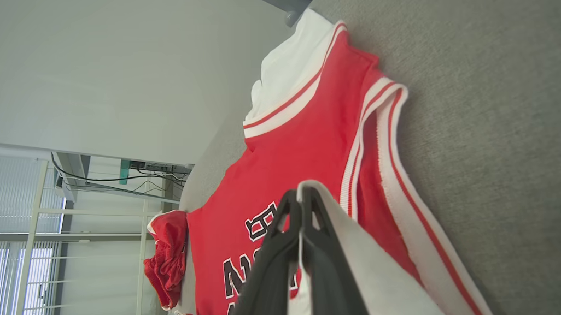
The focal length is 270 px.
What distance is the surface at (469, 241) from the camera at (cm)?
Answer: 10.1 centimeters
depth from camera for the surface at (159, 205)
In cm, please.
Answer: 232.3 centimeters
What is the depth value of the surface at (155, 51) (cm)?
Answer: 63.2 centimeters
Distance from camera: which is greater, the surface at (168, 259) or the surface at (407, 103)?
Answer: the surface at (168, 259)
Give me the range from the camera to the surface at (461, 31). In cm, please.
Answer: 12.2 centimeters
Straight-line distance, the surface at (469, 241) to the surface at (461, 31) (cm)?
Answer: 9.6 centimeters
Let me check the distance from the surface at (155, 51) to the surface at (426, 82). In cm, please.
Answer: 64.3 centimeters
